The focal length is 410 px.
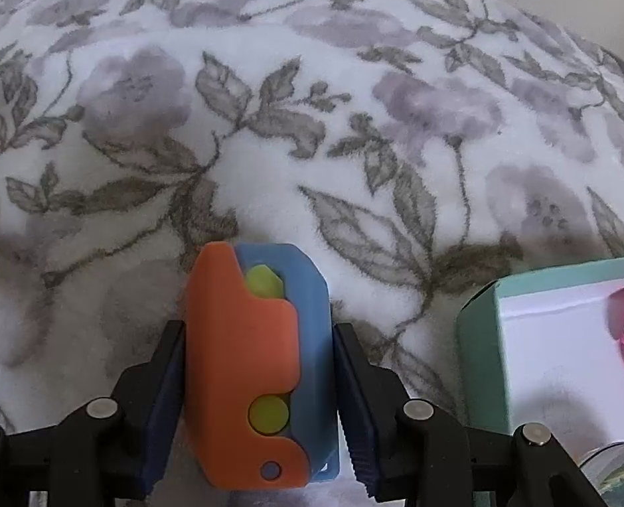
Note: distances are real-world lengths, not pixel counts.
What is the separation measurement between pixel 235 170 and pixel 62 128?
96 mm

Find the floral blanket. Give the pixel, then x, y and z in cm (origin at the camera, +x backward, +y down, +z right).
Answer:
(314, 129), at (-17.5, -5.4, 0.2)

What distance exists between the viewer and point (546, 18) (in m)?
0.257

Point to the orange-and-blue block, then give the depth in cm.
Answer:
(258, 368), 10.1 cm

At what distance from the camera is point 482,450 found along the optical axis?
7.4 centimetres

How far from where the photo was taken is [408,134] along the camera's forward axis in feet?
0.589

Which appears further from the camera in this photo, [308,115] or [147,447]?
[308,115]

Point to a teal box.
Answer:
[480,322]

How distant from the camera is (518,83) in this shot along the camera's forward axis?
0.208 meters

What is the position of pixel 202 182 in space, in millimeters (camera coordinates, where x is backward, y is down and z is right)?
(-160, -29, -44)

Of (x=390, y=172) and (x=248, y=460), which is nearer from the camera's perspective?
(x=248, y=460)

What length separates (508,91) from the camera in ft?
0.665

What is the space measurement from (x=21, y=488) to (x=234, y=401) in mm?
56

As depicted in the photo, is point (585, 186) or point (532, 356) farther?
point (585, 186)

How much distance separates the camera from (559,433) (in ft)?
0.405

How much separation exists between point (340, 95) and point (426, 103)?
44 millimetres

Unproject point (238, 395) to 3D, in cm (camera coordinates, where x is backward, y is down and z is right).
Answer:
(-9.7, 3.6, -1.8)

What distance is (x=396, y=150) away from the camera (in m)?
0.175

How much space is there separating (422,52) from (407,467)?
0.702ft

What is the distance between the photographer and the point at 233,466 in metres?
0.091
